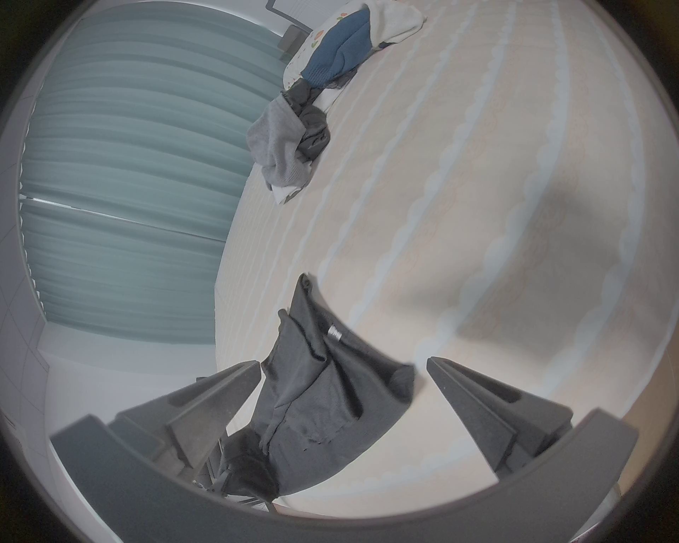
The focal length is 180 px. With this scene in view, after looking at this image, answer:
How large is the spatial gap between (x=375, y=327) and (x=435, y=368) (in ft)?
0.277

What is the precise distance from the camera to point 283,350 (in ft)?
0.866

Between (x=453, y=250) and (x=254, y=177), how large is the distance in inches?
38.95

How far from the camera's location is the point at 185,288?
150.3 cm

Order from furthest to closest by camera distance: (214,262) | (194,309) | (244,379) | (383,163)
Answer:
(194,309) > (214,262) > (383,163) > (244,379)

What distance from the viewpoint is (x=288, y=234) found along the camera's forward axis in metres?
0.333

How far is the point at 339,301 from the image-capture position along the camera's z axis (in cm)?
20.4

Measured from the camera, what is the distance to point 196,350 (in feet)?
6.313

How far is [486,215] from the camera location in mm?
105

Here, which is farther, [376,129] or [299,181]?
[299,181]

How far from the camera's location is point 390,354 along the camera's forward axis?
14.7 cm

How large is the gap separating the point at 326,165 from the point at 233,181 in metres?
1.335

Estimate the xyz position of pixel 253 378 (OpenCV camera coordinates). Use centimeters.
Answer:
(-4.4, 5.5, 8.0)

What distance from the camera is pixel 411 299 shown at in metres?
0.141

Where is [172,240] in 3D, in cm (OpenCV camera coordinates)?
(-140.3, -26.1, 119.7)

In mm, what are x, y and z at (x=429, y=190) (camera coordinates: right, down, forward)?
(78, -71, 141)

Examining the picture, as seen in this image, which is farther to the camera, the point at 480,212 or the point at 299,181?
the point at 299,181

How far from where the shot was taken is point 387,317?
0.511 feet

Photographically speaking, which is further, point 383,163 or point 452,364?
point 383,163

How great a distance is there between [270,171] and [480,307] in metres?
0.380

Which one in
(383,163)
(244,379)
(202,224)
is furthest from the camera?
(202,224)

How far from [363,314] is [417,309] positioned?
57mm

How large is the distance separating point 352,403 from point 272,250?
1.095 feet
